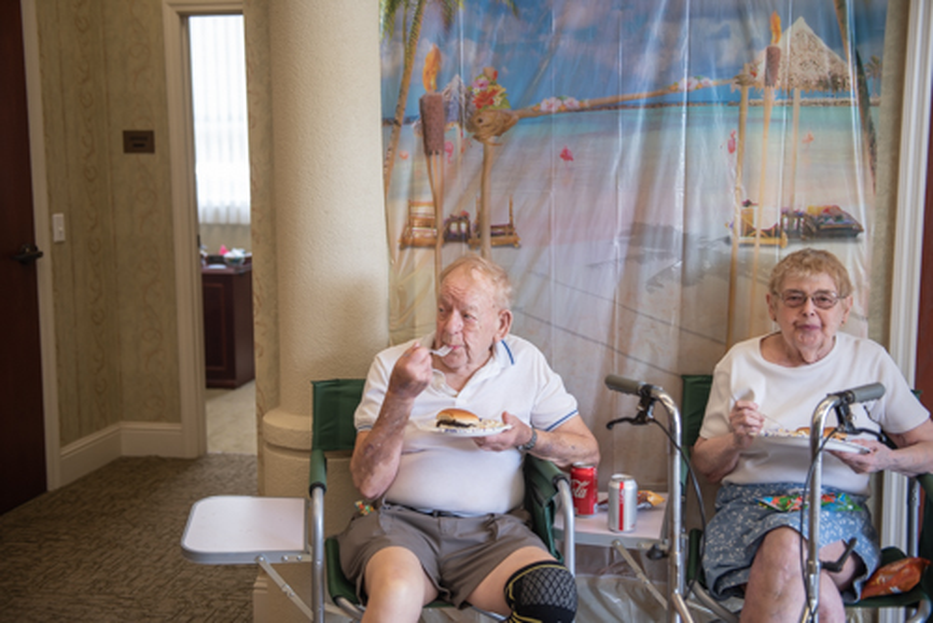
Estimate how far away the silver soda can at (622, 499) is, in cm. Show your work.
Edges: (622, 473), (622, 532)
Actual span ≈ 15.2 cm
Span in pixels = 532 - 473 = 59 px
Focal length ≈ 850 px
Depth = focal length * actual span / span in pixels = 850 * 15.2 / 59 = 219.0 cm
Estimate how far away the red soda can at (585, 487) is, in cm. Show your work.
Edges: (583, 466), (585, 515)
Actual span ≈ 13.4 cm
Span in pixels = sqrt((585 - 583)^2 + (515 - 466)^2) = 49 px
Depth = focal length * actual span / span in pixels = 850 * 13.4 / 49 = 232.4 cm
